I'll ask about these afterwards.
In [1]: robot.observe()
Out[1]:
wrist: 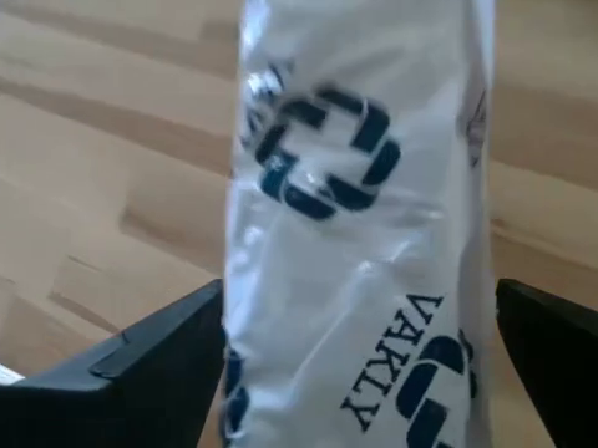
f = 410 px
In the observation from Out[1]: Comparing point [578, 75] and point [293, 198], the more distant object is point [578, 75].
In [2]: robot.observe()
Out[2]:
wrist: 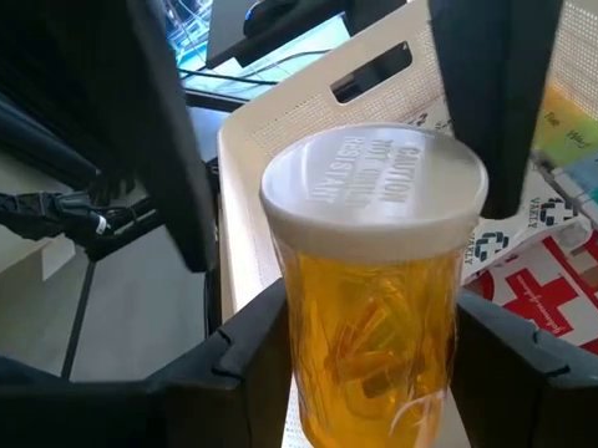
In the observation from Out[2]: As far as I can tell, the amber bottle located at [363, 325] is 74 mm from the camera.
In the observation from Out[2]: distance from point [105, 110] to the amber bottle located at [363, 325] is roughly 59 mm
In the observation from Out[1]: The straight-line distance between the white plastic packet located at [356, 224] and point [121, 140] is 183 mm.
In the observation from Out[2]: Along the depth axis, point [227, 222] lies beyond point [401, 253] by 229 mm.
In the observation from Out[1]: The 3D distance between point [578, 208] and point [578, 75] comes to 54 mm.
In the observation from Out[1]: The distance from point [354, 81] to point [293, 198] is 22 mm.
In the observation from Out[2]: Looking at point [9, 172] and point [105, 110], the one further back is point [9, 172].
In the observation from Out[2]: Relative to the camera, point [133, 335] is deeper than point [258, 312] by 1850 mm.
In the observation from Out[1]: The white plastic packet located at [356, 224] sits 66 mm from the camera.
